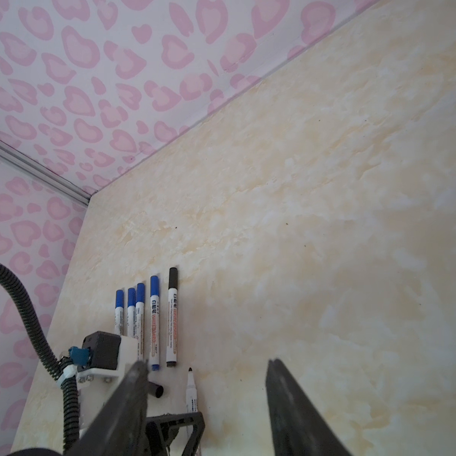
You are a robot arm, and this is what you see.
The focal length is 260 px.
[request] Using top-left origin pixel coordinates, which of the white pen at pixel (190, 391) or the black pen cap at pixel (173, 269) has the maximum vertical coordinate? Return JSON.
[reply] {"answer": "the white pen"}
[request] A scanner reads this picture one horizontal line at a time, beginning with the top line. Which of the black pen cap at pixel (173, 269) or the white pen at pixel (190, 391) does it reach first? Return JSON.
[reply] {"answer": "the black pen cap"}
